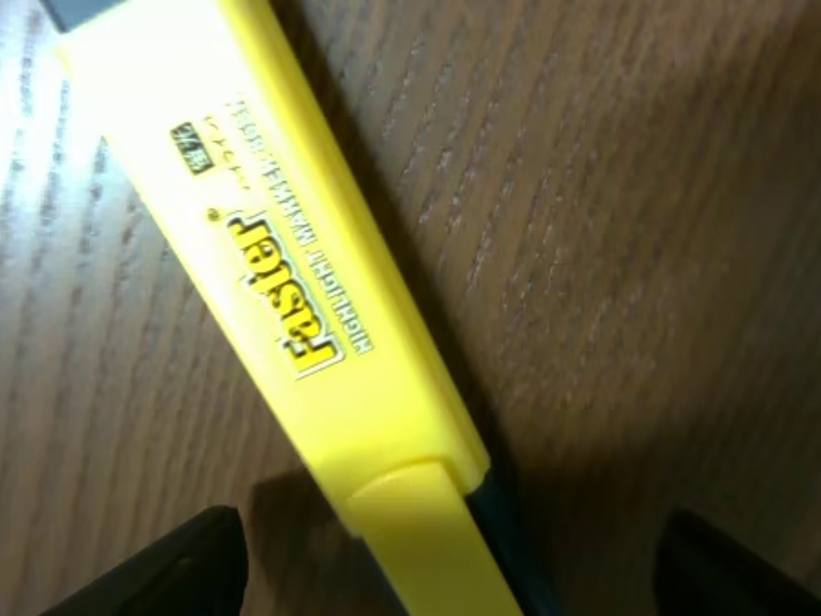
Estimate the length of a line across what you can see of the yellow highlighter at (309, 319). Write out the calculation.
Actual span ≈ 2.4 cm
Edge pixels: (238, 354), (400, 276)
Span in the image = √((400 - 238)² + (354 - 276)²) = 180 px
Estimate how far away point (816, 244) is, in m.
0.09
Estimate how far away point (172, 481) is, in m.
0.10
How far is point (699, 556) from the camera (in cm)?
7.9
